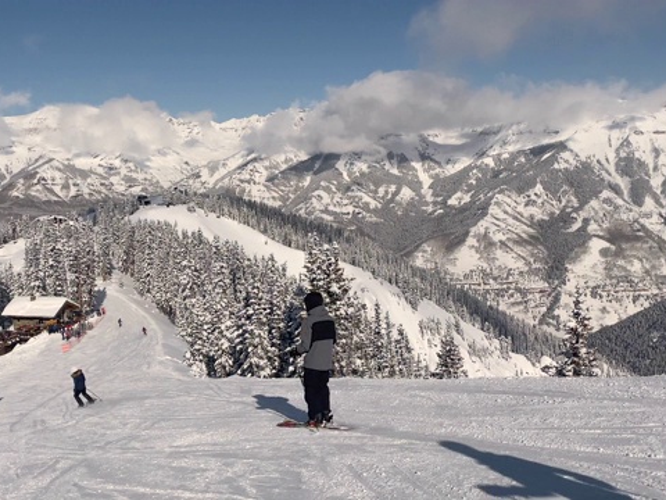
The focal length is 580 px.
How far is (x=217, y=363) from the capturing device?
50.5 meters

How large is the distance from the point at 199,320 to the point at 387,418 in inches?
1907

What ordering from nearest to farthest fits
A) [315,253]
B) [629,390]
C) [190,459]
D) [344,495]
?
[344,495] < [190,459] < [629,390] < [315,253]

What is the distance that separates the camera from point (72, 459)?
12683 mm

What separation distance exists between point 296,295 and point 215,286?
691 inches

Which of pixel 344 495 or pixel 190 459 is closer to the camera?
pixel 344 495

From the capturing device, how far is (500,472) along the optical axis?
8.78 m

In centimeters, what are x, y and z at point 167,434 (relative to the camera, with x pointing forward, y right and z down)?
(1412, -403, 447)

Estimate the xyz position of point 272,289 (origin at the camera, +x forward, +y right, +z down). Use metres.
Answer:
(50.90, -5.29, 3.48)

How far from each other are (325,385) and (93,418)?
9.28m

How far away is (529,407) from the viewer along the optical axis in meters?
13.6

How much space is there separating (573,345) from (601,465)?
3753 cm

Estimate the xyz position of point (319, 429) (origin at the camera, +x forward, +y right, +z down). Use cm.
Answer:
(1261, -29, 389)

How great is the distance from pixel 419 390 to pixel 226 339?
113 ft

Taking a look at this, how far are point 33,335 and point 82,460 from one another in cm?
7502

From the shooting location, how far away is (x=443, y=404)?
15012mm

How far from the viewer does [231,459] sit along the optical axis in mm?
11055

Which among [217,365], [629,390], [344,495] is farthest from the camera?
[217,365]

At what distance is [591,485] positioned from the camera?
7.98 metres

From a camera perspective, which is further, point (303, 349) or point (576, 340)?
point (576, 340)

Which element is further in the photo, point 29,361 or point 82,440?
point 29,361

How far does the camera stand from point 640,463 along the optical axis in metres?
8.81

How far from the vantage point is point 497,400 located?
14834 mm
